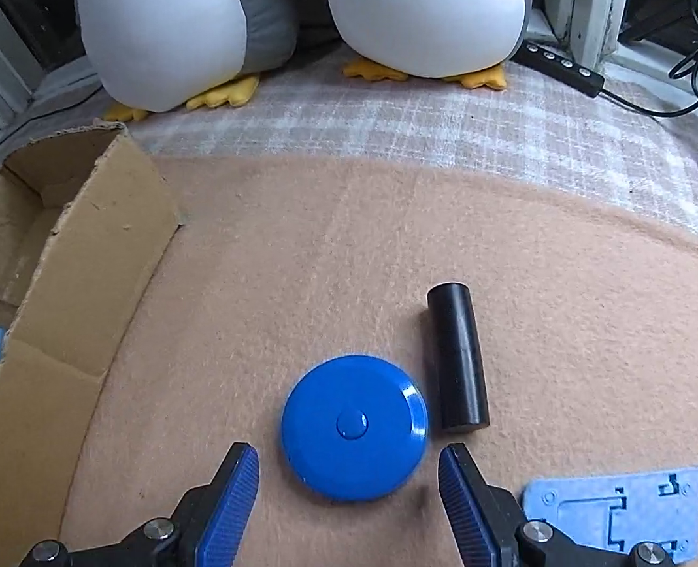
What depth does the camera see the round blue disc located at column 353, row 426 at? Measure in centimeters. 12.4 cm or so.
What's the z-distance of the light blue flat plate located at column 614, row 511 from the camera? Measure in centimeters. 9.9 cm or so.
Determine whether the black cylinder located at column 456, row 366 or the point at column 125, row 549 is closer to the camera. Should be the point at column 125, row 549.
